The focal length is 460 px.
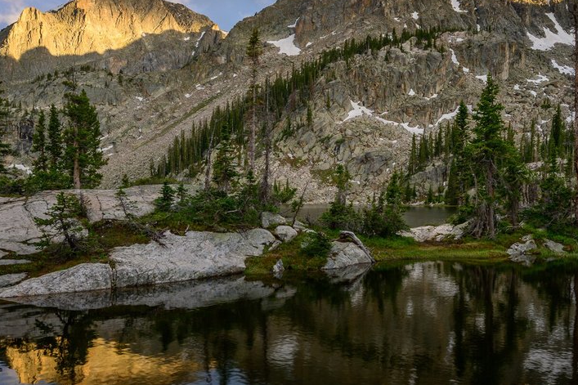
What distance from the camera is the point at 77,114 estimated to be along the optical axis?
47162mm

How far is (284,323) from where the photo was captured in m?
22.1

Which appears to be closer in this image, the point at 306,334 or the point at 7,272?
the point at 306,334

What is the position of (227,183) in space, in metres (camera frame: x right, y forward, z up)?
(-6.07, 45.91, 0.90)

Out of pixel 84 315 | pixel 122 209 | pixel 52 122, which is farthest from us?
pixel 52 122

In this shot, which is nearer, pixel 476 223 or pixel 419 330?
pixel 419 330

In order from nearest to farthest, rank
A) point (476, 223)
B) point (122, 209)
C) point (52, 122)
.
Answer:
point (122, 209) < point (476, 223) < point (52, 122)

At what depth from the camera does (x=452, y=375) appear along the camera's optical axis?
1553 centimetres

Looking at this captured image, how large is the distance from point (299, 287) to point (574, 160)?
30434 millimetres

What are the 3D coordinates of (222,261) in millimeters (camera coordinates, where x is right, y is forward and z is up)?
(-4834, 34116, -4990)

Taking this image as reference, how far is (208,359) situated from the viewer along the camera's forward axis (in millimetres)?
17651

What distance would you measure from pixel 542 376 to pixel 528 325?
20.7ft

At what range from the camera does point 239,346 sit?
18.9 metres

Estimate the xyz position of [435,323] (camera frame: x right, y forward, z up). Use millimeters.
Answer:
(6775, 21798, -6048)

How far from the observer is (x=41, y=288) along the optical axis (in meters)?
27.6

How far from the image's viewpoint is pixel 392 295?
1091 inches

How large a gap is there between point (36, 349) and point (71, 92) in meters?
36.3

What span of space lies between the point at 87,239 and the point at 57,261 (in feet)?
7.10

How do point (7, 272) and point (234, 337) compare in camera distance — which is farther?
point (7, 272)

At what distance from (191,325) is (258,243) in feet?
51.2

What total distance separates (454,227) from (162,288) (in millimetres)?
31869

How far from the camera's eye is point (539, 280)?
30.9m

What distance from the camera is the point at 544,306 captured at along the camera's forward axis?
24242mm
